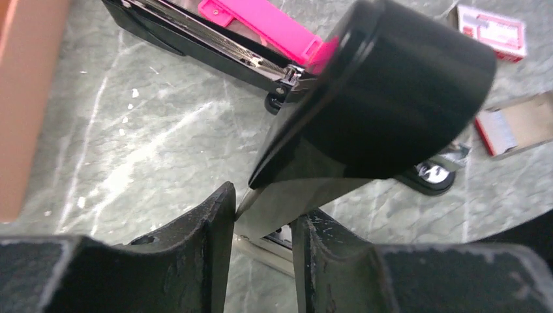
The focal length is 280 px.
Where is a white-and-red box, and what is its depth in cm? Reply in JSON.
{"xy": [496, 29], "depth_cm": 25.5}
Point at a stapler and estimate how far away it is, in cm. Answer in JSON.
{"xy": [154, 19], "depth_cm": 19.1}
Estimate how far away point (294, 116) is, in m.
0.063
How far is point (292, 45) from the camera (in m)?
0.216
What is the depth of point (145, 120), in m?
0.200
